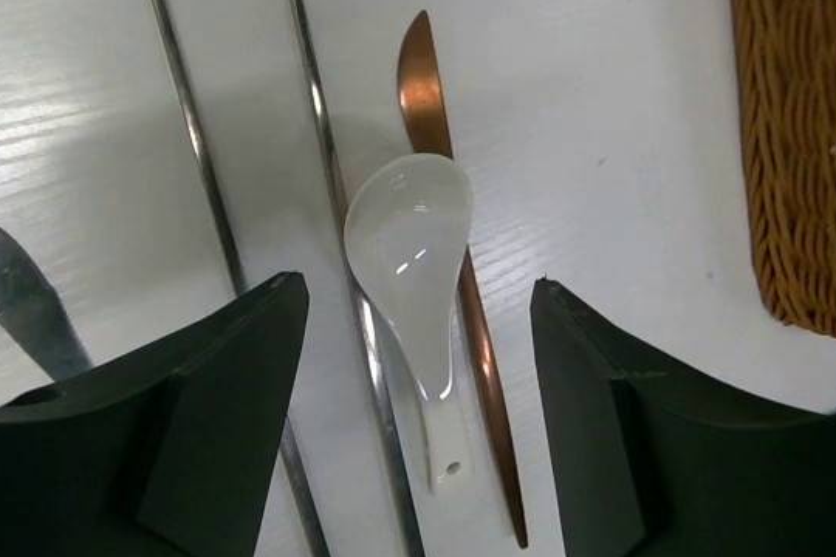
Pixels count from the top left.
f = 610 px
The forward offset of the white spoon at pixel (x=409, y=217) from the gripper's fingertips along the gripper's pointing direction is 36 mm.
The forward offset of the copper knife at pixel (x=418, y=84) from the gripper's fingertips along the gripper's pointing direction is 77 mm.
